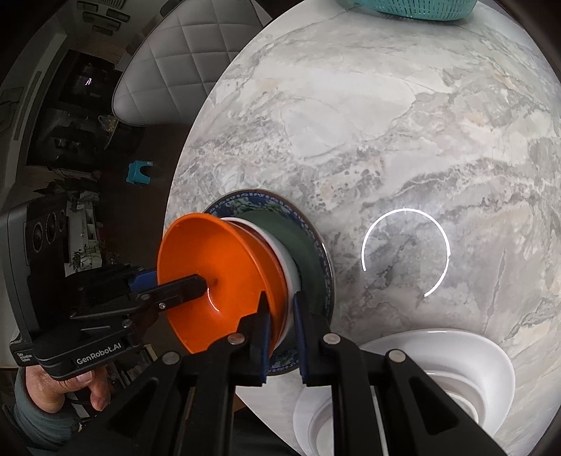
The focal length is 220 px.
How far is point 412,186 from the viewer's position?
143 mm

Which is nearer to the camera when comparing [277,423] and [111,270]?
[111,270]

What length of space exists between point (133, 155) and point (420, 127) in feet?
9.839

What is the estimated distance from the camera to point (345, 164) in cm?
17.1

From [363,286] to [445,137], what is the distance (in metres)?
0.148

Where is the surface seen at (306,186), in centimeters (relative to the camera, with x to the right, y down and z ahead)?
(2.3, -5.2, 18.8)

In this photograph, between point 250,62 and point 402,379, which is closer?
point 402,379

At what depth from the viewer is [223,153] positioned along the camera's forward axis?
0.799 ft

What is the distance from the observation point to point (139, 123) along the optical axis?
0.375 metres

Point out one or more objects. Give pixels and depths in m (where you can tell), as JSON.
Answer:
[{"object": "table", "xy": [385, 122], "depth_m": 0.151}, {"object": "blue-patterned plate", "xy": [245, 201], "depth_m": 0.165}, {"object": "nested orange bowl", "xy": [217, 276], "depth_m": 0.169}, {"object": "colander", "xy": [420, 8]}]

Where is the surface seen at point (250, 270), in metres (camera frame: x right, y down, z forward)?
(-0.023, 0.019, 0.159)

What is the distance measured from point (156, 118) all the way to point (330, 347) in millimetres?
574

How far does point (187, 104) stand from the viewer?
42.2cm

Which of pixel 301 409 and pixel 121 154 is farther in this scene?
pixel 121 154

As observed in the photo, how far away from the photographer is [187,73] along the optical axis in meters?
0.371

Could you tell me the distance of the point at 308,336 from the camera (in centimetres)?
8.3

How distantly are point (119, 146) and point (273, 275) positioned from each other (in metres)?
3.125

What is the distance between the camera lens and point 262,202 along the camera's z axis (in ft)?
0.519
